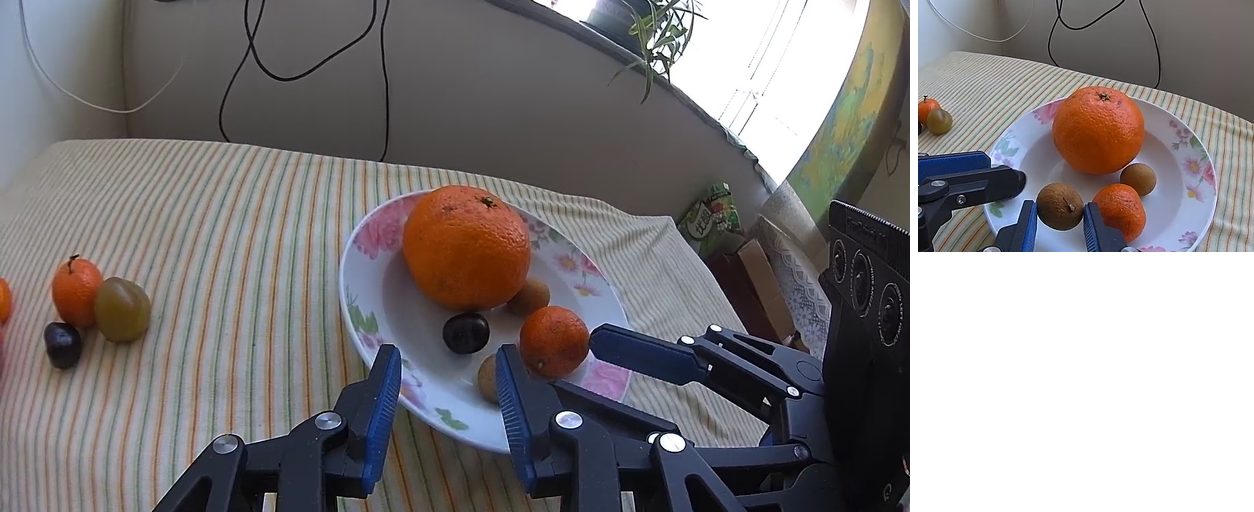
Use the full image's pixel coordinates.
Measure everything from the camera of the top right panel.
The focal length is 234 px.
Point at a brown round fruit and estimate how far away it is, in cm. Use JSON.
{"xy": [1060, 206], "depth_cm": 11.7}
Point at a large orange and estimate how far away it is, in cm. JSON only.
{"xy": [1098, 130], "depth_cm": 15.6}
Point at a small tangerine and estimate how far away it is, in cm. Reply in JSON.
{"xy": [1119, 211], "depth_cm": 12.9}
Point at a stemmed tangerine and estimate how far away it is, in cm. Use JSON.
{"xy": [926, 107], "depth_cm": 26.9}
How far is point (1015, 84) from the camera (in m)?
0.31
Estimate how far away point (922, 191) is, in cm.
8.6
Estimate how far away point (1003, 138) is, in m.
0.20
